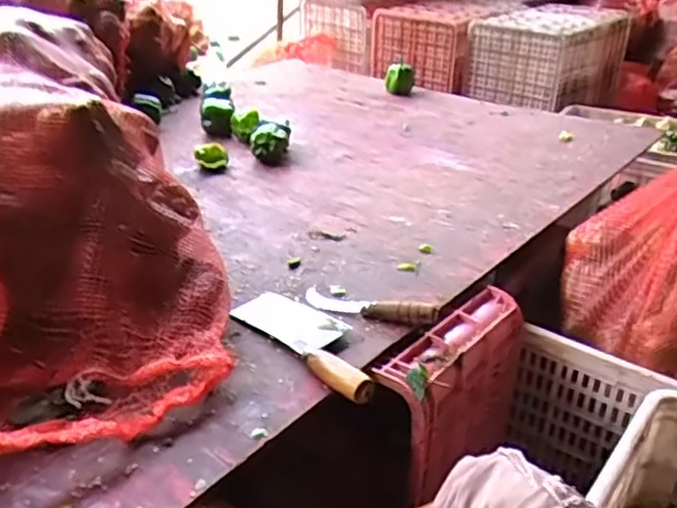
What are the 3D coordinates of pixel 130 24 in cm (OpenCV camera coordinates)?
(-51.0, -56.5, 161.8)

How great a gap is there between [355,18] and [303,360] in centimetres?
202.0

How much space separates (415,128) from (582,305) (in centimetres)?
73.0

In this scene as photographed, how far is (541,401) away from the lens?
101.8 cm

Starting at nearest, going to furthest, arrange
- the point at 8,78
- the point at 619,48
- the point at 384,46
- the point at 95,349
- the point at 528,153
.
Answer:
the point at 95,349, the point at 8,78, the point at 528,153, the point at 619,48, the point at 384,46

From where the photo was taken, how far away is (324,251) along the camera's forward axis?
103.2cm

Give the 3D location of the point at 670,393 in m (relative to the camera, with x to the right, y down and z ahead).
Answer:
(0.423, 0.178, 0.839)

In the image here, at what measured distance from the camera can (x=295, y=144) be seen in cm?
153.3

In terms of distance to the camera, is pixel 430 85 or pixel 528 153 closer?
pixel 528 153

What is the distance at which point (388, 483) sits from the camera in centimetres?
116.2

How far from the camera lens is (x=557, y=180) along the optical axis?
1282 millimetres

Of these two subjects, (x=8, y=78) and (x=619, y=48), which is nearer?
(x=8, y=78)

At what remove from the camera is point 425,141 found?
153.7cm

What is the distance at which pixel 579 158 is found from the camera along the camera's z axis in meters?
1.360

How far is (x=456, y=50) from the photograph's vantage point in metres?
2.266

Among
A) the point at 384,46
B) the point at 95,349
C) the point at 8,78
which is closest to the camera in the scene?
the point at 95,349

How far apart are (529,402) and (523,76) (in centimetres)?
140.8

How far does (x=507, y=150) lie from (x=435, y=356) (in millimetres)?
750

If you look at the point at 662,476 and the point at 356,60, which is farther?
the point at 356,60

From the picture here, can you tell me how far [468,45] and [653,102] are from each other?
34.31 inches

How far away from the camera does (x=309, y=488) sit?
1148 mm

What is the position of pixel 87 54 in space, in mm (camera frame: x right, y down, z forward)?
(-417, -332, 1094)

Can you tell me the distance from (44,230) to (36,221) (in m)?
0.014
